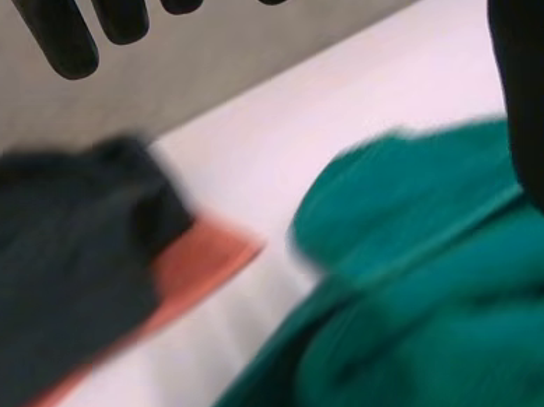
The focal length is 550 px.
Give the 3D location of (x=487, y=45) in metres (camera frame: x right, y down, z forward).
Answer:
(0.205, -0.150, 0.511)

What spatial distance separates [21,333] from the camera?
32.9 cm

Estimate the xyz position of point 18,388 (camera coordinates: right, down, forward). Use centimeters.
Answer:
(-14.4, 10.5, 31.8)

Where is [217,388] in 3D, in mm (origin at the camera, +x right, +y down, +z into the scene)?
(-28, 94, 286)

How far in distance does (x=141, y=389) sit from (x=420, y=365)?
15.3 cm

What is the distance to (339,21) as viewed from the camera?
73.6 centimetres

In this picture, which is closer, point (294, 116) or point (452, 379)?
point (452, 379)

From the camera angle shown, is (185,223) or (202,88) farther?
(202,88)

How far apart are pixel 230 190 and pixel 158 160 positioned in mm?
67

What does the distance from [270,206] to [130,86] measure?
0.346 meters

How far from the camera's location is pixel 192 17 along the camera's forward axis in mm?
672

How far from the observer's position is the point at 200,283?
14.15 inches

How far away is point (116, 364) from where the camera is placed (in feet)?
1.101

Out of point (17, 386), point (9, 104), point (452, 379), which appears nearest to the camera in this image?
point (452, 379)

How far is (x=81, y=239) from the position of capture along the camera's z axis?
339 mm

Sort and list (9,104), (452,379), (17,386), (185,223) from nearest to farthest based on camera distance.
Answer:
(452,379)
(17,386)
(185,223)
(9,104)

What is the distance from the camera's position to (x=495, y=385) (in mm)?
225

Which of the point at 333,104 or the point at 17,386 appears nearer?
the point at 17,386

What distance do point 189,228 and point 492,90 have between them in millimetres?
263

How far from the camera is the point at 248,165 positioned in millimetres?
505

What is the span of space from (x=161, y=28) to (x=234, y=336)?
0.471 meters

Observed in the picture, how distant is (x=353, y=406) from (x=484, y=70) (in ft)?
1.102

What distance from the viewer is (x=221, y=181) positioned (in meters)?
0.501
